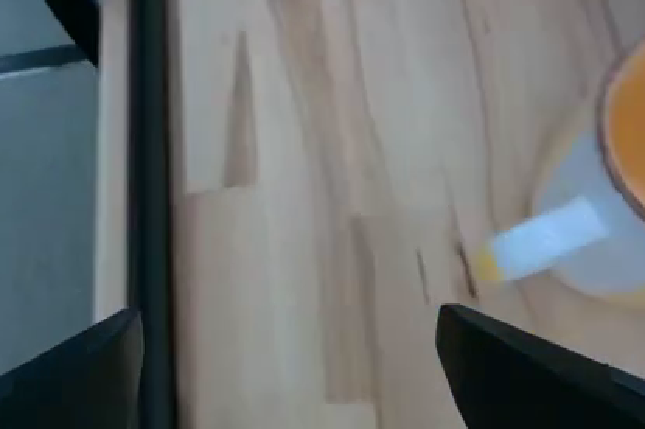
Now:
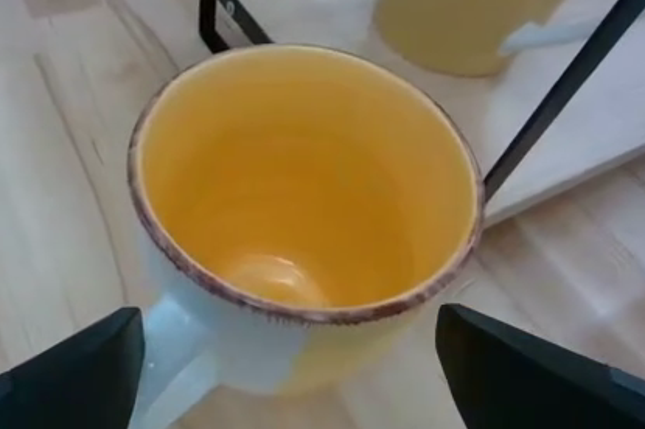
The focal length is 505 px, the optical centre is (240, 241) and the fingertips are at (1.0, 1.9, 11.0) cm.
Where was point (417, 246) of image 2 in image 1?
out of view
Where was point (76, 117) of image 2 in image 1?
out of view
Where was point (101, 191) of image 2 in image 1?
[486, 82]
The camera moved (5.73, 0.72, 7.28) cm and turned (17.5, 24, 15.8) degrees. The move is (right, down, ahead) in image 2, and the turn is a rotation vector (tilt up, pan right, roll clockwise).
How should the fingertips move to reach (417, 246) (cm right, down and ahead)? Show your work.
In image 1: out of view, so can't triangulate
Estimated depth ≈ 11.7 cm
Right of the camera = (x − centre x) × depth / focal length = (417 − 240) × 11.7 / 505 = 4.1 cm
Down from the camera = (y − centre y) × depth / focal length = (246 − 241) × 11.7 / 505 = 0.1 cm
Offset = (right, down, depth) − fingertips = (4.1, 0.1, 11.7) − (1.0, 1.9, 11.0) = (3.1, -1.8, 0.7) cm
Between the fingers? maybe
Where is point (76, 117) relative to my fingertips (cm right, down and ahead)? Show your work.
In image 1: out of view, so can't triangulate
Estimated depth ≈ 25.8 cm
Right of the camera = (x − centre x) × depth / focal length = (76 − 240) × 25.8 / 505 = -8.4 cm
Down from the camera = (y − centre y) × depth / focal length = (117 − 241) × 25.8 / 505 = -6.3 cm
Offset = (right, down, depth) − fingertips = (-8.4, -6.3, 25.8) − (1.0, 1.9, 11.0) = (-9.4, -8.2, 14.8) cm
Between the fingers? no
